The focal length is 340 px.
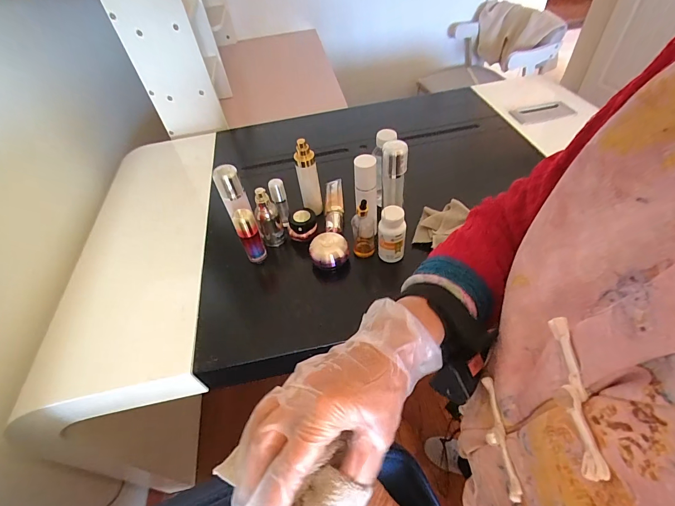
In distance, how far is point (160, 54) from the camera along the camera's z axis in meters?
0.892

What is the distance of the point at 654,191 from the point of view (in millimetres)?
188

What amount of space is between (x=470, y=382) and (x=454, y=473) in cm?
101.2

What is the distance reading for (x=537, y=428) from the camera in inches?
8.20

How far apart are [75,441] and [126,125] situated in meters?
0.850

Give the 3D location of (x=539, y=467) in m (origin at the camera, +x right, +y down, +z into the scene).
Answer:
(0.123, 0.131, 0.206)

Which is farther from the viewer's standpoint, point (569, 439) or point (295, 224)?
point (295, 224)

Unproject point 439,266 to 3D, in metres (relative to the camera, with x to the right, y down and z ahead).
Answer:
(0.093, 0.013, 0.309)

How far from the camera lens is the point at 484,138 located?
1.054 metres

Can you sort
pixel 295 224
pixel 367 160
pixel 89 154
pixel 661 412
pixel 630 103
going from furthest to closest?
pixel 89 154
pixel 295 224
pixel 367 160
pixel 630 103
pixel 661 412

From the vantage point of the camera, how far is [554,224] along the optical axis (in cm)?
24.2

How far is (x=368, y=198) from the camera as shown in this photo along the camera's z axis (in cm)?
63.1

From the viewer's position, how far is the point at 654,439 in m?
0.150

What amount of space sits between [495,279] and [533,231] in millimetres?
61

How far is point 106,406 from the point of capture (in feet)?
1.908

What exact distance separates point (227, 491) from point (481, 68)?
8.505ft

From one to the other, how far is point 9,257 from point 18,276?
8.0 centimetres

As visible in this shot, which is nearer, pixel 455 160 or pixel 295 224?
pixel 295 224

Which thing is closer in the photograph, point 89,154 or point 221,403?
point 221,403

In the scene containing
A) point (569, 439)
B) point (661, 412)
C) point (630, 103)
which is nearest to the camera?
point (661, 412)

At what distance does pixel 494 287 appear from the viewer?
304 millimetres

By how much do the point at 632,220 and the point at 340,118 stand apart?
1.040m

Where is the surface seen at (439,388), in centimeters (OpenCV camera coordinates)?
(8.6, 11.4, 28.5)
